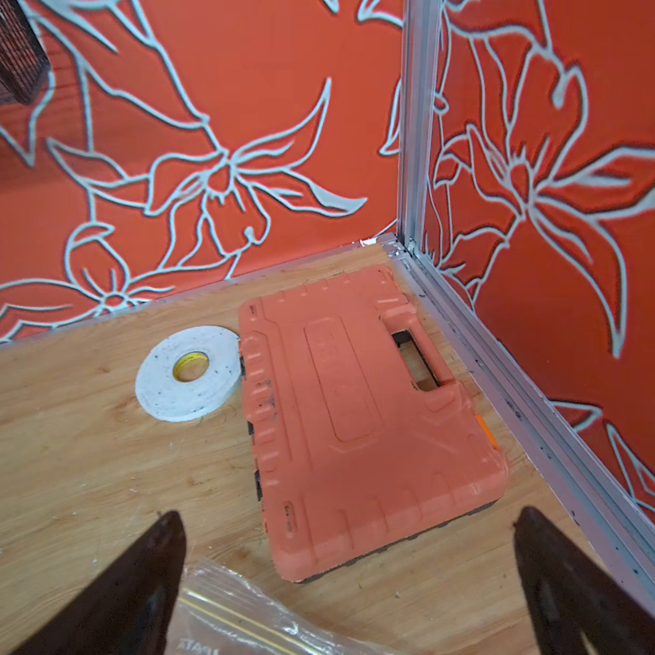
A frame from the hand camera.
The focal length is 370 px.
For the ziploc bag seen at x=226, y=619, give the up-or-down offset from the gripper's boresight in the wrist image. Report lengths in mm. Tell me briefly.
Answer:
The ziploc bag is 221 mm down.
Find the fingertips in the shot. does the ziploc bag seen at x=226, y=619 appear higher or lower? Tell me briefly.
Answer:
The ziploc bag seen at x=226, y=619 is lower in the shot.
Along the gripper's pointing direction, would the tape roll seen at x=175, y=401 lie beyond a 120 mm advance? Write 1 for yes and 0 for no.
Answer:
1
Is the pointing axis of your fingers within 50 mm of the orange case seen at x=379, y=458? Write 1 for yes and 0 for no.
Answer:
0
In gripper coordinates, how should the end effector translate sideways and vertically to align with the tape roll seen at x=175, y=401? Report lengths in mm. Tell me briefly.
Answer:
Move 194 mm left and 164 mm down.
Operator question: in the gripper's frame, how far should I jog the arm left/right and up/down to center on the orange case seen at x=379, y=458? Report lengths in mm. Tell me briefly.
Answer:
You'd move 20 mm right and 134 mm down.
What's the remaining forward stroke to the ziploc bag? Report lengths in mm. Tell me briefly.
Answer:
88 mm ahead.
